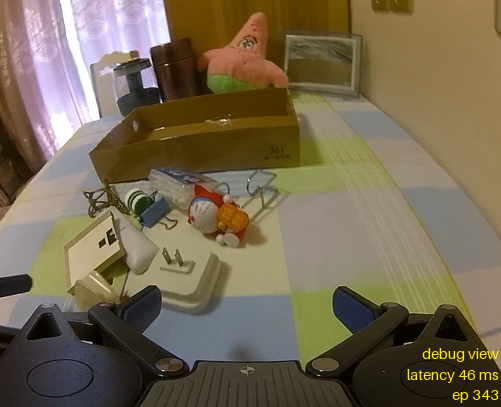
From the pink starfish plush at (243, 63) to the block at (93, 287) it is 560 millimeters.
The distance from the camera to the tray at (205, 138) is 363 millimeters.
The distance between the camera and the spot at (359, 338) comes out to 65 millimeters.
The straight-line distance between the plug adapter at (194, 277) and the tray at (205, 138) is 210 millimeters.
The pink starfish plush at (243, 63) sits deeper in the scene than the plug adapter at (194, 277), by 347 millimeters.
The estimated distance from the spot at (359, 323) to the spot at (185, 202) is 245 millimeters.
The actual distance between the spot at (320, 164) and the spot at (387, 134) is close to 191 millimeters.
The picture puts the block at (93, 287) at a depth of 200 millimeters.
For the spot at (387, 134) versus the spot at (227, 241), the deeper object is the spot at (387, 134).
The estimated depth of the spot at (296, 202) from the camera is 327 millimeters.
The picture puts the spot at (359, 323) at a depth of 98 millimeters.
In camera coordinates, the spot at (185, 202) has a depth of 304 millimeters.
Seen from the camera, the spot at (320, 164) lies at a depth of 392 millimeters.
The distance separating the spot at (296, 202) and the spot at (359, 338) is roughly 266 millimeters.
